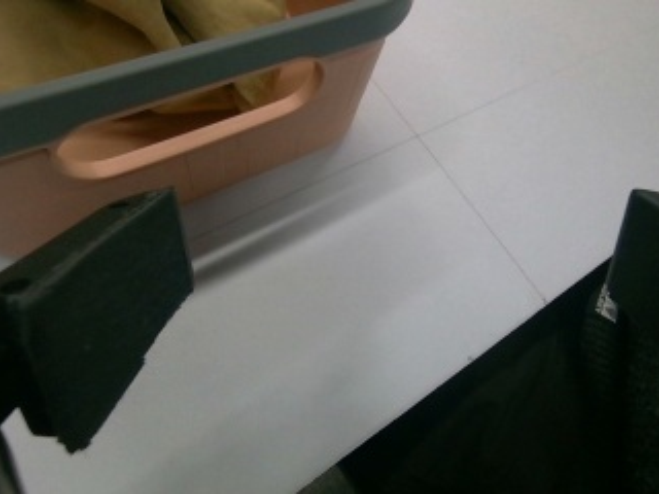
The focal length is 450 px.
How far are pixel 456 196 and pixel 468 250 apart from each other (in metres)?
0.030

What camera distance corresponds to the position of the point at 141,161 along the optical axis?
0.500ft

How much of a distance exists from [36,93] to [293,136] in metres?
0.102

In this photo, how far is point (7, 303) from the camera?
0.186 ft

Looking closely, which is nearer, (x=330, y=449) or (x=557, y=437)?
(x=330, y=449)

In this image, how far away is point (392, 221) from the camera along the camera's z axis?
0.696 ft

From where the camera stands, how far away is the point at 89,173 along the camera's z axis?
144mm

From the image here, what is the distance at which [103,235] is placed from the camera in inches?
2.79

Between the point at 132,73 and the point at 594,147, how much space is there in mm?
245

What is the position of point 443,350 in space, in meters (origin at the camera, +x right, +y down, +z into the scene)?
(0.050, 0.045, 0.190)

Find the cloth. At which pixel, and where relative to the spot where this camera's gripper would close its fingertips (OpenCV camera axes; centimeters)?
(23,40), offset (-13.8, -8.0, 8.5)

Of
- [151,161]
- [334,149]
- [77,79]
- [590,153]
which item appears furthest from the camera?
[590,153]

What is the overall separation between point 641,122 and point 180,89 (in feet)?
0.904

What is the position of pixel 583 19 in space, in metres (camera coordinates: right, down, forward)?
(0.177, -0.159, 0.295)

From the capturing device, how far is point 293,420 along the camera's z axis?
0.172m

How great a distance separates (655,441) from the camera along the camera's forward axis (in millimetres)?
203

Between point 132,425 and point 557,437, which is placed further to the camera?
point 557,437

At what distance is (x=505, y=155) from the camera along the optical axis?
0.779ft

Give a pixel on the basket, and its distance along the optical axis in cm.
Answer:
(165, 124), 21.2 cm
